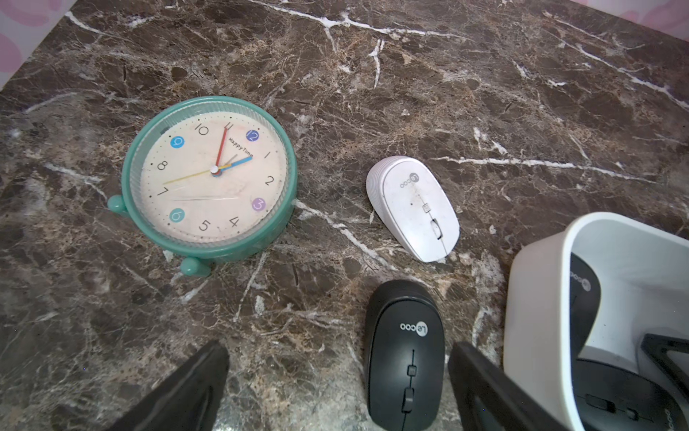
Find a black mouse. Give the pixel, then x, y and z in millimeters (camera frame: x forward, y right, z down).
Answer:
[405, 357], at (172, 42, 92)

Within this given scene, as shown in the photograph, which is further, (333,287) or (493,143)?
(493,143)

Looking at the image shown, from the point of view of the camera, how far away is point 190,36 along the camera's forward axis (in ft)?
0.854

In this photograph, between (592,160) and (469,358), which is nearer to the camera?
(469,358)

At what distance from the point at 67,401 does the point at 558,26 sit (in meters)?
0.650

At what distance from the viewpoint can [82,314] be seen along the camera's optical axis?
0.174 m

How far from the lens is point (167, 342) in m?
0.177

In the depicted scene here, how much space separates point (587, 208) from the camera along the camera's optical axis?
0.271 metres

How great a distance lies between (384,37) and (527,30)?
0.705ft

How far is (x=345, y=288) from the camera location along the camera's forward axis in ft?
0.682

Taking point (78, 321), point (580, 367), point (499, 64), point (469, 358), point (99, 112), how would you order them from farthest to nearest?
point (499, 64) > point (99, 112) > point (580, 367) > point (78, 321) > point (469, 358)

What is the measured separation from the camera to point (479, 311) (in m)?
0.220

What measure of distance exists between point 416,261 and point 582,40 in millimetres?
412

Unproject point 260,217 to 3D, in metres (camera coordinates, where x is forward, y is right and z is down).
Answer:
(0.182, -0.063, 0.001)

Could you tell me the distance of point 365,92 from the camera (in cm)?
27.3

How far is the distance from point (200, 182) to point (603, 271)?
371mm

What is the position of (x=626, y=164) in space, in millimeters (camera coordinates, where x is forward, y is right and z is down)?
(299, 334, -57)

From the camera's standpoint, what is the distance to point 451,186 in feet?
0.833
